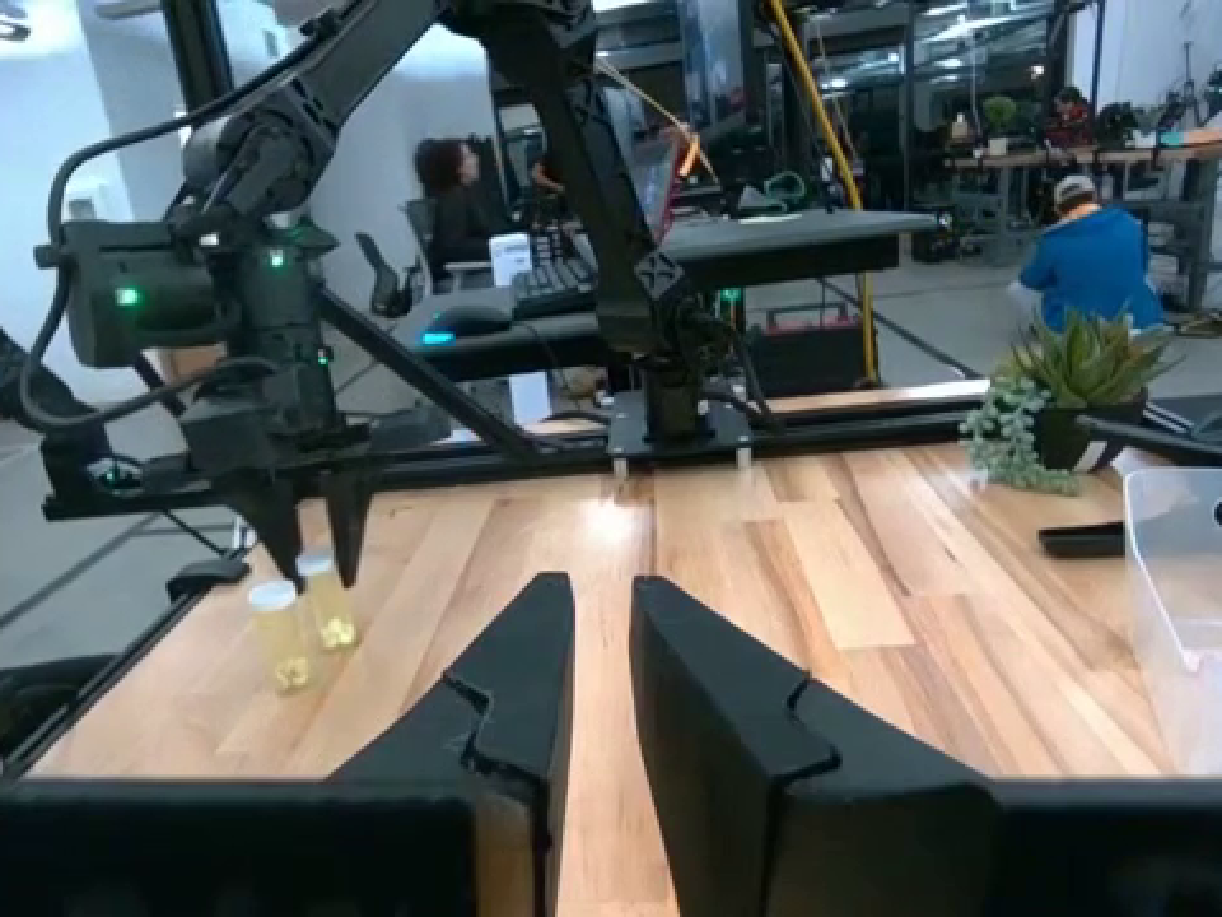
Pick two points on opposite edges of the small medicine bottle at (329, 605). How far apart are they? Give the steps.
Actual span ~ 6.6 cm
Edge pixels: (313, 551), (343, 649)
Span in the image = sqrt((343 - 313)**2 + (649 - 551)**2) = 102 px
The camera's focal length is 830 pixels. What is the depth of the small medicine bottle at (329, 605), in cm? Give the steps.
Distance = focal length * actual span / span in the image = 830 * 6.6 / 102 = 53.7 cm
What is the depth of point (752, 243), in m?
1.138
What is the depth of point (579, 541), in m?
0.614
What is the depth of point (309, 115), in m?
0.471
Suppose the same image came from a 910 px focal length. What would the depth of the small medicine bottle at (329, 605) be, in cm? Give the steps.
Distance = focal length * actual span / span in the image = 910 * 6.6 / 102 = 58.9 cm
